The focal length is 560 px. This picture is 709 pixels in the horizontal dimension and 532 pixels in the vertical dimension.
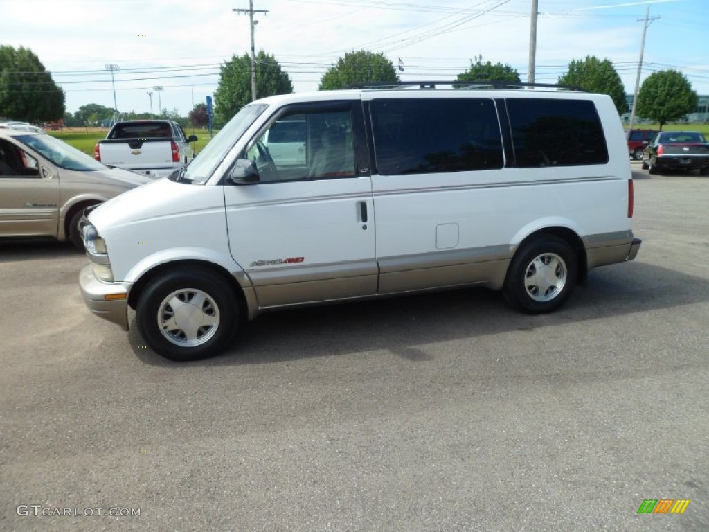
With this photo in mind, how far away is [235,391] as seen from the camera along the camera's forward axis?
4.07 meters

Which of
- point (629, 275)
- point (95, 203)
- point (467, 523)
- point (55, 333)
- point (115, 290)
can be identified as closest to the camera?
point (467, 523)

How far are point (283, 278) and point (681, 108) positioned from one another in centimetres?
6553

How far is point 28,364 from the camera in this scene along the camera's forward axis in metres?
4.57

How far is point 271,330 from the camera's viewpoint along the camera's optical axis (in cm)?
529

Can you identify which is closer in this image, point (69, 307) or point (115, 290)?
point (115, 290)

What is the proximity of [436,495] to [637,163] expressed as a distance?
3004 cm

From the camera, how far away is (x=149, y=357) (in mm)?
4660

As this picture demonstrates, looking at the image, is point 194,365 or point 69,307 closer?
point 194,365

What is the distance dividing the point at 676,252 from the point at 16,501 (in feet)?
27.4

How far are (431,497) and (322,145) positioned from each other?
291 cm

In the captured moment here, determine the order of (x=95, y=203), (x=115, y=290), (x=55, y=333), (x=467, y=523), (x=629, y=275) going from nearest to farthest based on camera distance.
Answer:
1. (x=467, y=523)
2. (x=115, y=290)
3. (x=55, y=333)
4. (x=629, y=275)
5. (x=95, y=203)

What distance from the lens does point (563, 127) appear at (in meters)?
5.38

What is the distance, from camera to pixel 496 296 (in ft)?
20.2

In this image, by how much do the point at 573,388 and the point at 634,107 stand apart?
46.5m

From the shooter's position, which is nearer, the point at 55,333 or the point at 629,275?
the point at 55,333

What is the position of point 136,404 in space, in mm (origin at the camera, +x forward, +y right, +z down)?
(3879, -1505, 954)

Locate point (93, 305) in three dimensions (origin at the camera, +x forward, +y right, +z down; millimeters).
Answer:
(4449, -2072, 316)

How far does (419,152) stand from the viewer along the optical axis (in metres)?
4.87

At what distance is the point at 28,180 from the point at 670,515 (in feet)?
28.6

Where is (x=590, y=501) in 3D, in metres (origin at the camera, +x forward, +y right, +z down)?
(2.82, 1.19, 1.18)

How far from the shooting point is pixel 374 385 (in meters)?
4.12

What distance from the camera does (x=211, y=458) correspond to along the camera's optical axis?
325 cm
